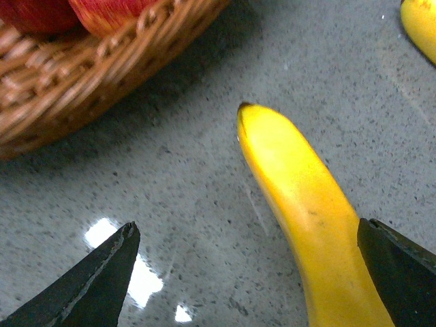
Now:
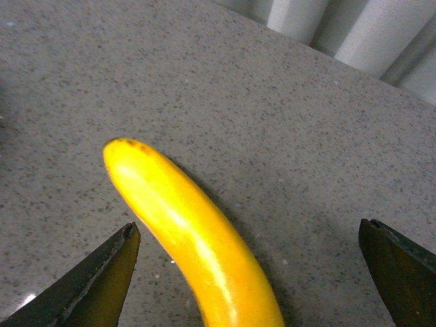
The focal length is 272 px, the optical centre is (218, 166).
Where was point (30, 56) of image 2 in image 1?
out of view
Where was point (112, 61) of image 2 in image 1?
out of view
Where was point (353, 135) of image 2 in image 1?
out of view
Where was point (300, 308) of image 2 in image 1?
out of view
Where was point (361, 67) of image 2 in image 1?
out of view
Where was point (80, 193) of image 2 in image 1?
[366, 32]
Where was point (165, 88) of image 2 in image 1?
out of view
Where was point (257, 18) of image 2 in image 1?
out of view
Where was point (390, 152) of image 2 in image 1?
out of view
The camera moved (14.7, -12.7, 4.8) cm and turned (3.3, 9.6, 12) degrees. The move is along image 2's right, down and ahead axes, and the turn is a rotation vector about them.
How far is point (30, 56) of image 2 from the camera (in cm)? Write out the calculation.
In image 1: out of view, so can't triangulate
Depth ≈ 22.7 cm
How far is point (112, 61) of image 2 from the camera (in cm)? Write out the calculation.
In image 1: out of view, so can't triangulate
Depth ≈ 22.9 cm
